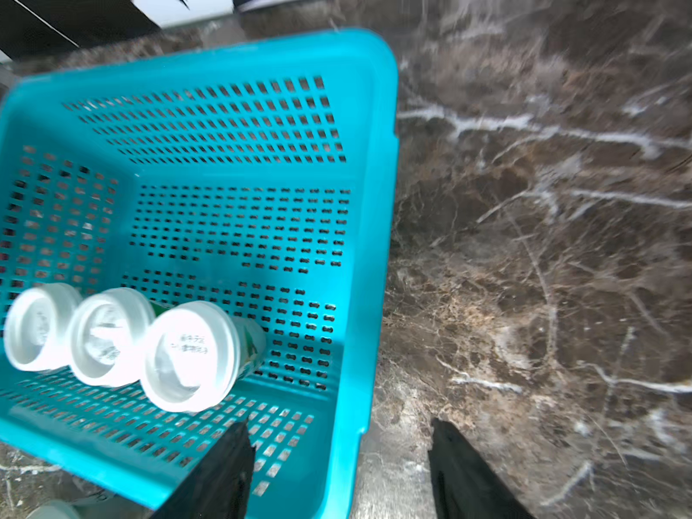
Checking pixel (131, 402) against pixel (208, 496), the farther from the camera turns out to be pixel (131, 402).
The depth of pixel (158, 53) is 36.7 cm.
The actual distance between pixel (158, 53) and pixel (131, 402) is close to 38.3 cm.
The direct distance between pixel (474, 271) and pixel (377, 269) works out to 12.3 cm.
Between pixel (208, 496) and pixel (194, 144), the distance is 27.8 cm.
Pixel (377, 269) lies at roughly 14.6 cm from the camera.
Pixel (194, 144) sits 27.0 cm from the camera.
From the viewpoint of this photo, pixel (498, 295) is 22.6 cm away.
